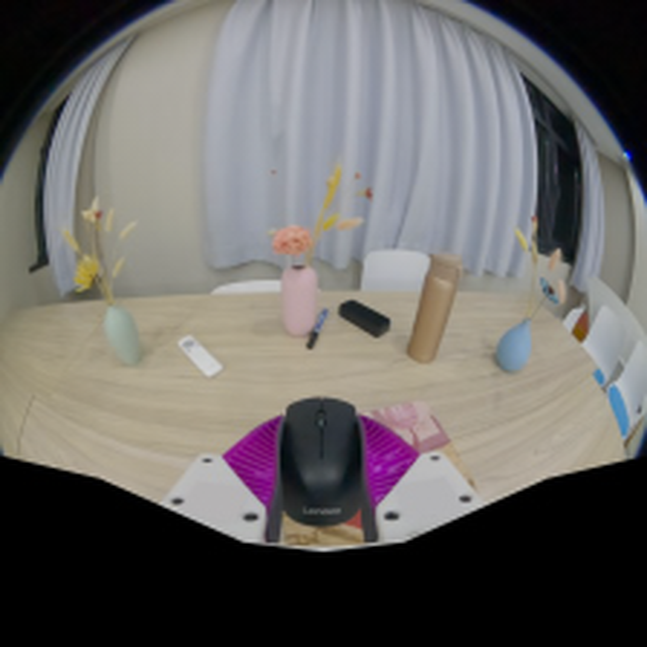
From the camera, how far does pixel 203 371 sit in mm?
418

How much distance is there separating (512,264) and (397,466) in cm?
160.5

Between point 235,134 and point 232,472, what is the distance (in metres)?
1.031

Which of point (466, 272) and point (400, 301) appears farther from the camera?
point (466, 272)

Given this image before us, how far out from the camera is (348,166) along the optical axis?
2.546ft

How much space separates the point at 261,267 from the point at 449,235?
2.896 ft

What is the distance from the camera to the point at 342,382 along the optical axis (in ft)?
1.412

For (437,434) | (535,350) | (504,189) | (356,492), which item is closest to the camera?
(356,492)

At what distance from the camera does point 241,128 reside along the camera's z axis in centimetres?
70.0

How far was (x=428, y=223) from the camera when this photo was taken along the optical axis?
3.297 ft

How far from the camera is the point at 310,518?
0.332 feet

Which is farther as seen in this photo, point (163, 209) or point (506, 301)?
point (163, 209)

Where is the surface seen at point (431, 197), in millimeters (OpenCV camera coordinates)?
(467, -540, 927)

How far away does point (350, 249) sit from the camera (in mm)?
995

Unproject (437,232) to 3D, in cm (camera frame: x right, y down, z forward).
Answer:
(53.5, -42.4, 105.3)

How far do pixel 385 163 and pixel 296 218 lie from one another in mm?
415

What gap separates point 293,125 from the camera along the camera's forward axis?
65.1cm

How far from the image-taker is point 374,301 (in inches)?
26.90

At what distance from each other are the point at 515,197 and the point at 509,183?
8.3cm

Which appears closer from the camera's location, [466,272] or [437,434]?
[437,434]

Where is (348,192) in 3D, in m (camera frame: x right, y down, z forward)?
(0.088, -0.479, 0.839)

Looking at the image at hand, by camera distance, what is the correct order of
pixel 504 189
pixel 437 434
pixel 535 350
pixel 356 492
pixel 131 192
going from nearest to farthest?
pixel 356 492
pixel 437 434
pixel 535 350
pixel 131 192
pixel 504 189

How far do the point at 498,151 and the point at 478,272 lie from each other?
26.08 inches
